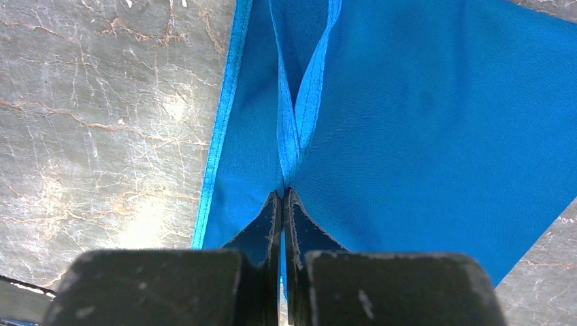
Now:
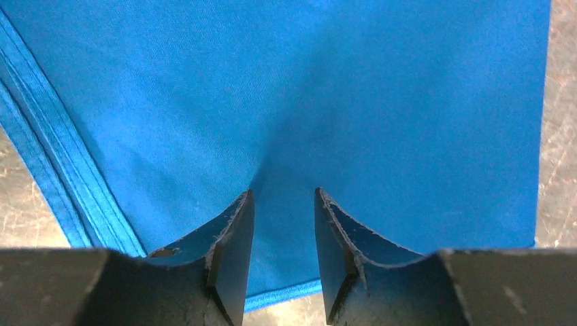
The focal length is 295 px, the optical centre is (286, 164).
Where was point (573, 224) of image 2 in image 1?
out of view
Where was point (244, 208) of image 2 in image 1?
on the gripper
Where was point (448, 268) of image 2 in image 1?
on the gripper
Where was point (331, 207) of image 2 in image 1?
on the gripper
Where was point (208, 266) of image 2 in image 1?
on the gripper
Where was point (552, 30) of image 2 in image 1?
out of view
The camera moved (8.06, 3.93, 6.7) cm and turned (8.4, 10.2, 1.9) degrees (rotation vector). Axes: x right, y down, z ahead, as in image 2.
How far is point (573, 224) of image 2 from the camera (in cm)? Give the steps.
Same point in image 1: out of view, so can't triangulate
Depth by eye ≈ 19.5 cm
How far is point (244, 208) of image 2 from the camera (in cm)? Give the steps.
Same point in image 1: it moves with the camera, so can't triangulate
Depth by eye ≈ 11.6 cm
